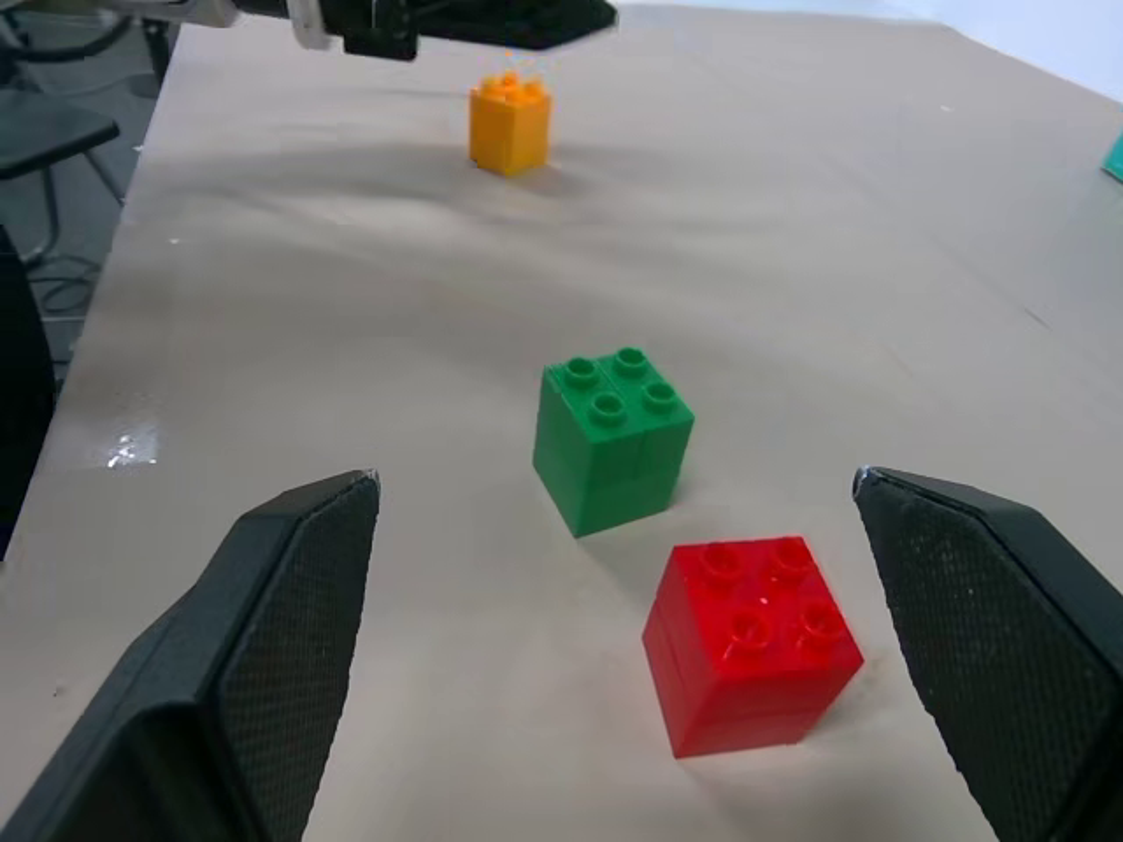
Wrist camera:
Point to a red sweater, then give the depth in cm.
I can't answer that: there isn't a red sweater in the photo.
